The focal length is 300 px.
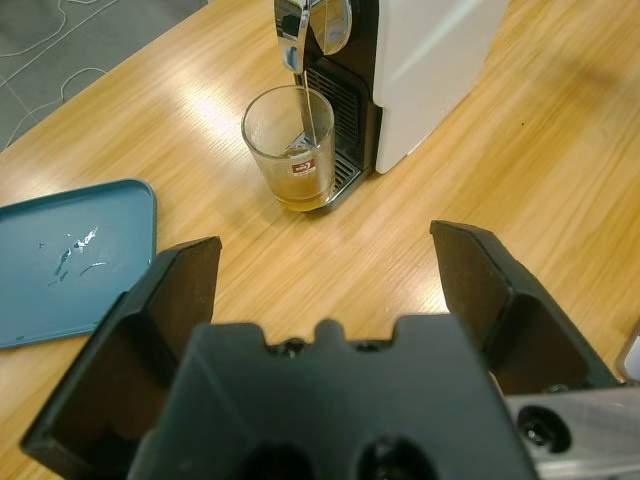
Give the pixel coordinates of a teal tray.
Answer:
[60,255]

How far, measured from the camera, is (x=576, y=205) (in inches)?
11.95

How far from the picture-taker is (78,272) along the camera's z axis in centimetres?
31.3

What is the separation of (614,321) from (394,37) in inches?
11.88

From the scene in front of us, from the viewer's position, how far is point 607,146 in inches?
12.83

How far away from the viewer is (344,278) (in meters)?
0.293

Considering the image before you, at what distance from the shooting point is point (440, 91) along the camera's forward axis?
0.942 ft

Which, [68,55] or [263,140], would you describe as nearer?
[263,140]

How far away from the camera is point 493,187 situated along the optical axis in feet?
1.041

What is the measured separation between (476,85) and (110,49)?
2.096 m

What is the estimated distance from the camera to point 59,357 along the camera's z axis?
28.4cm

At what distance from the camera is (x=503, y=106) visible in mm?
354

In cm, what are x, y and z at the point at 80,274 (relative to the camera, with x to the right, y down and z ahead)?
(-26.0, 1.6, 31.2)

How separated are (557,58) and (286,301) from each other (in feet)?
1.519

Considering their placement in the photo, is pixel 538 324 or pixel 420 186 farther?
pixel 420 186

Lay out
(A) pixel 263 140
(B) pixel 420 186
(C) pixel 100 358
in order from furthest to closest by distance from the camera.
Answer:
(B) pixel 420 186 > (A) pixel 263 140 > (C) pixel 100 358

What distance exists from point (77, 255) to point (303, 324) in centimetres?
26.0

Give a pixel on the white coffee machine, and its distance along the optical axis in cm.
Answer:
(425,51), 21.8 cm

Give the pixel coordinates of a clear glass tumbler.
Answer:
(291, 145)

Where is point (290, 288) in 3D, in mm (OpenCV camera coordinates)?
(-36, 29, 293)
